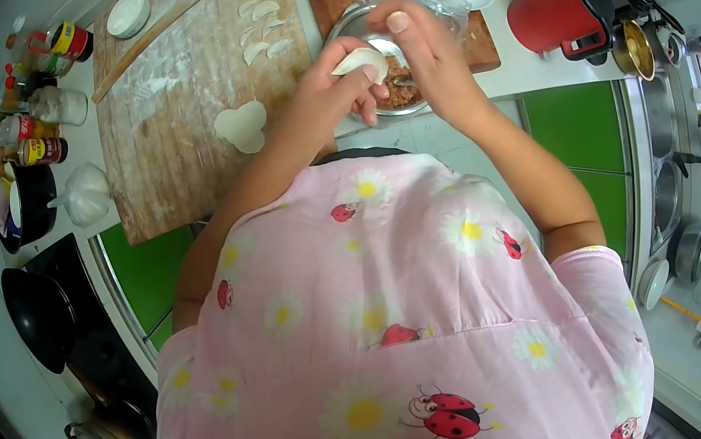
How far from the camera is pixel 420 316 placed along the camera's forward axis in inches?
7.76

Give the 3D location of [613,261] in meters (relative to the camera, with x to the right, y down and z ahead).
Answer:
(0.254, 0.045, 0.199)

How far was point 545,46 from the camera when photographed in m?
0.465

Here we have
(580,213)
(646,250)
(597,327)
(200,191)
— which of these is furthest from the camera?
(646,250)

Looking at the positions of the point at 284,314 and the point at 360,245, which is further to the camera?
the point at 360,245

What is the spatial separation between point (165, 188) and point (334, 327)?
0.462 metres

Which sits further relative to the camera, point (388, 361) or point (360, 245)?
point (360, 245)

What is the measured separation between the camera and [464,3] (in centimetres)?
34.0

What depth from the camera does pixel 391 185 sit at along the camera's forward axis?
321 mm

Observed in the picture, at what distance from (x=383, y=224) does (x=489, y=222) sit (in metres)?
0.102

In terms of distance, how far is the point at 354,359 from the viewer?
172 mm

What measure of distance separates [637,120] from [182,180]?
125.3 centimetres

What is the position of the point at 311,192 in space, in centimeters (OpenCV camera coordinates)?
(-4.4, -2.9, 32.2)

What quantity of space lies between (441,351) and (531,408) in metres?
0.071

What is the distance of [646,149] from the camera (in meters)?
0.572

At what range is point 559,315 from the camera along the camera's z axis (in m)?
0.174

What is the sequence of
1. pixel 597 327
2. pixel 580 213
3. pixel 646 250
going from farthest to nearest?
pixel 646 250, pixel 580 213, pixel 597 327

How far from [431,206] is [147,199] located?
51.8 centimetres

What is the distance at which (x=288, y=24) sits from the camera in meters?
0.437

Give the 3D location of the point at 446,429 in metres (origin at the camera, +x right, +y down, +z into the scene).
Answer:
(0.048, 0.113, 0.121)

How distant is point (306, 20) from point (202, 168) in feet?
1.080

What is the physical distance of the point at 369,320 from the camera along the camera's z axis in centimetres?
19.9

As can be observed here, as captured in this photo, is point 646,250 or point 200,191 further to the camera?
point 646,250
